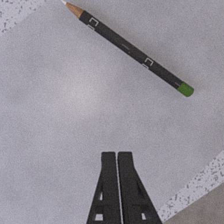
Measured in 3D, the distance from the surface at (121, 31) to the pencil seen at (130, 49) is 2.3 centimeters.
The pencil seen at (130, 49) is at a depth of 18.4 centimeters.
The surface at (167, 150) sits 20.5 centimeters from the camera.
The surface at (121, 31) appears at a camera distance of 19.1 centimeters.
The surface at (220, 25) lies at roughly 21.1 centimeters from the camera.
